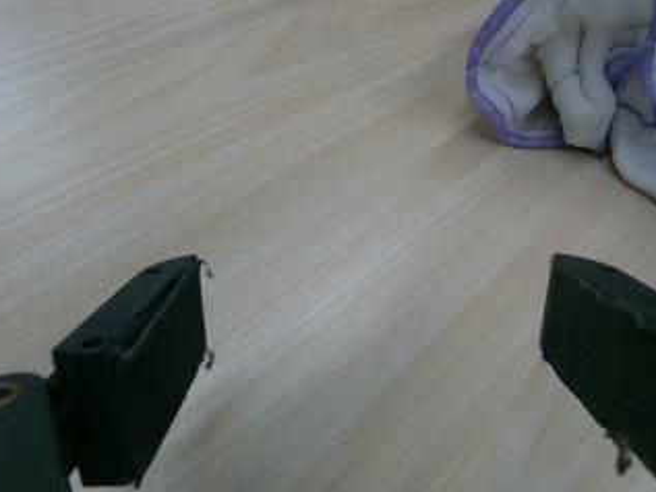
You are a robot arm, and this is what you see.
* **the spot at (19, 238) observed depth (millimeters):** 136
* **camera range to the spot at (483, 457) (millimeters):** 119
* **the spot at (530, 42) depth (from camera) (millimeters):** 170
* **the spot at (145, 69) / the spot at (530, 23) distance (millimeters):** 153
